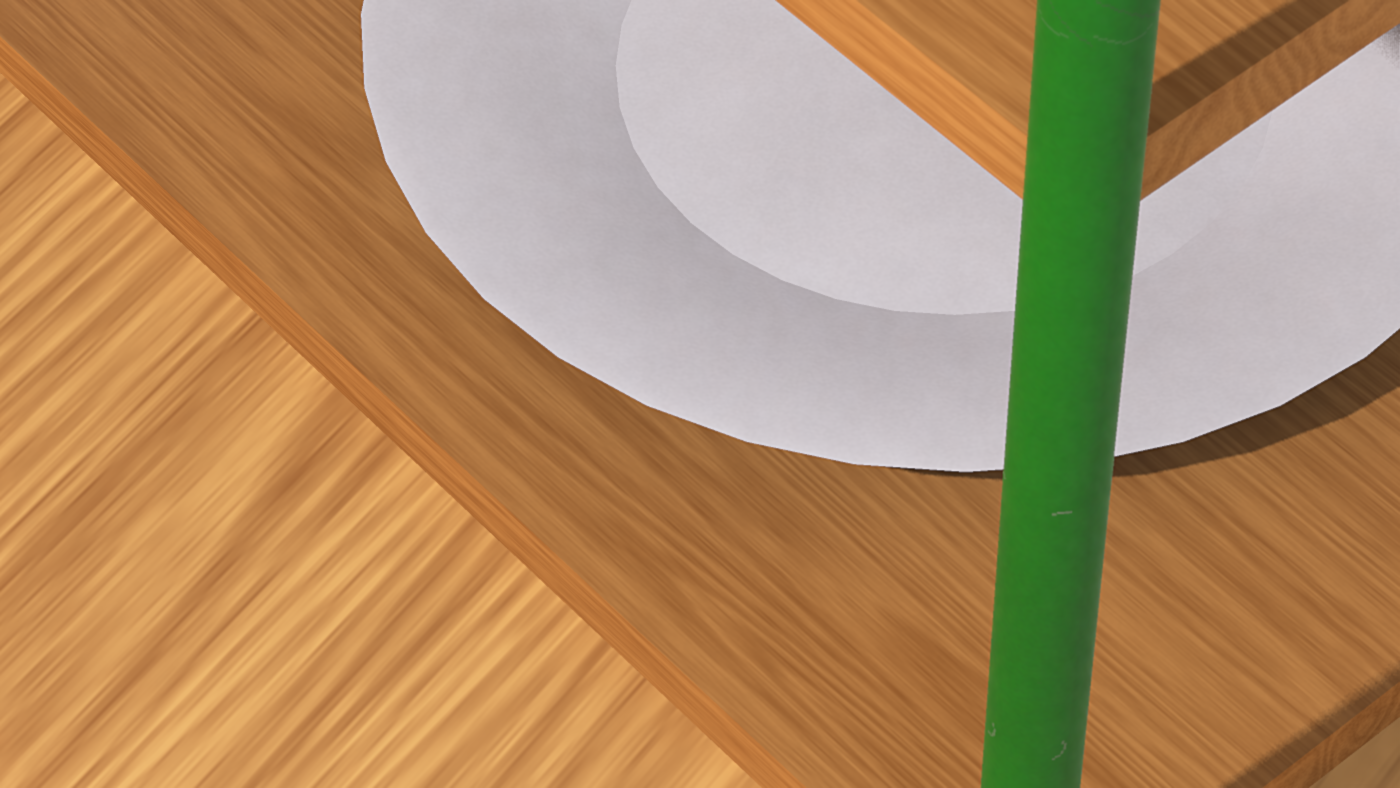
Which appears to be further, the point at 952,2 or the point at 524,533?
the point at 524,533

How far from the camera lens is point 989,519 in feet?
2.190

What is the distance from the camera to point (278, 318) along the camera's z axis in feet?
2.305

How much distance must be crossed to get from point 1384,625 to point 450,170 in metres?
0.162

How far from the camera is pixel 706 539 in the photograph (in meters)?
0.666

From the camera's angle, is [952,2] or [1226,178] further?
[1226,178]

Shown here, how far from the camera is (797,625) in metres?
0.655

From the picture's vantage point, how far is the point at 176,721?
2.158 feet

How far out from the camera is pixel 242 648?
0.666 meters

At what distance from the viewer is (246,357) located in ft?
2.306

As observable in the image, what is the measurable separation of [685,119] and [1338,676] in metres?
0.145

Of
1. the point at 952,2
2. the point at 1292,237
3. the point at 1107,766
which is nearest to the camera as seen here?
the point at 952,2

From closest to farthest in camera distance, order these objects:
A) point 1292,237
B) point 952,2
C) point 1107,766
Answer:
point 952,2
point 1107,766
point 1292,237

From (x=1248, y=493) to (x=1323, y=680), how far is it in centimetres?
3.6

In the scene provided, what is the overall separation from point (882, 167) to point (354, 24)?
9.4 centimetres

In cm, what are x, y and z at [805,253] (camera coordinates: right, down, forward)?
(1.7, -2.2, 69.7)

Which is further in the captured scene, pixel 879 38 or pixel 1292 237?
pixel 1292 237

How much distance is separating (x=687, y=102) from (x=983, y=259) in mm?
58

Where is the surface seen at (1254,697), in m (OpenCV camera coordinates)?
(0.081, 0.044, 0.646)

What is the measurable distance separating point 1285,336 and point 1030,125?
200 millimetres

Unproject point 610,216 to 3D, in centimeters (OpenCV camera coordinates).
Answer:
(-1.4, -2.8, 69.5)

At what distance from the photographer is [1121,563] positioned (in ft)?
2.172

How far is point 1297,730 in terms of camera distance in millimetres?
642
